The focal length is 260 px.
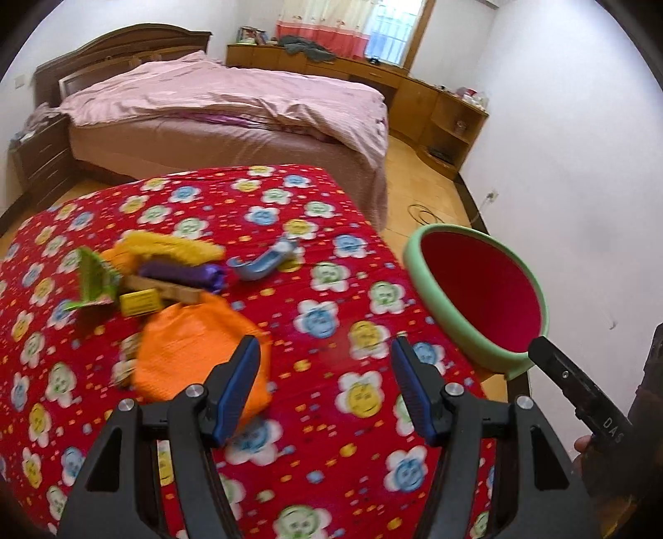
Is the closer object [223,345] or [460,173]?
[223,345]

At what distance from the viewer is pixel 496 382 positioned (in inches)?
33.87

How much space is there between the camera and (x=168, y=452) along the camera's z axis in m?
0.11

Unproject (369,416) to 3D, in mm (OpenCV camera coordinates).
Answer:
(30, 106, 167)

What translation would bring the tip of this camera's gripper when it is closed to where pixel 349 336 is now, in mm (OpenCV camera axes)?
(17, 17, 79)

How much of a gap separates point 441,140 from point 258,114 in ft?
7.37

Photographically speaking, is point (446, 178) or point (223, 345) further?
point (446, 178)

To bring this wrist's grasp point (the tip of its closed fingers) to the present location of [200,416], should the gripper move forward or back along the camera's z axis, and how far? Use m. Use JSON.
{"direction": "back", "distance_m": 0.067}

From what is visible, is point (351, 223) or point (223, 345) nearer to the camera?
point (223, 345)

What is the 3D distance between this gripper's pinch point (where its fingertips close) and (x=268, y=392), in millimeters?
61

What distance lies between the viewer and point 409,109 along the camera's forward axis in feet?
7.67

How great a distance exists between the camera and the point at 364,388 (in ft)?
0.59

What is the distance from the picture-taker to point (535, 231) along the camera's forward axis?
978 millimetres

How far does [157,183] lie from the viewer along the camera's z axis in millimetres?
284

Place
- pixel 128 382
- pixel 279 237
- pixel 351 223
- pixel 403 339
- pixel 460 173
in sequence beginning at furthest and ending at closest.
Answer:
pixel 460 173 > pixel 351 223 > pixel 279 237 > pixel 128 382 > pixel 403 339

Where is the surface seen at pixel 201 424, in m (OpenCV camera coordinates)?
(-0.039, 0.046, 0.061)

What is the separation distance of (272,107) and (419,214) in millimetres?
1138

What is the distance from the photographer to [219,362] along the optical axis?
151mm

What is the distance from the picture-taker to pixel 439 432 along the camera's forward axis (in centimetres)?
6.1

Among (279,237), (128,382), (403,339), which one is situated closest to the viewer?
(403,339)

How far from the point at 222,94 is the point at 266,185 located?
80.9cm

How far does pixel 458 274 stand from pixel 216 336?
1.316 feet

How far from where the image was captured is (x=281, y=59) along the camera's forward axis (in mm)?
2240

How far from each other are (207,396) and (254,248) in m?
0.19

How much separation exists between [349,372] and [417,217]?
149.8 cm

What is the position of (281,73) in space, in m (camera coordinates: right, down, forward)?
(-0.403, -1.700, 1.642)

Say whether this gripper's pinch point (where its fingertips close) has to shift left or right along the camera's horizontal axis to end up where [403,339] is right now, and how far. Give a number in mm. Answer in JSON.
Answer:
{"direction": "right", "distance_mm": 34}
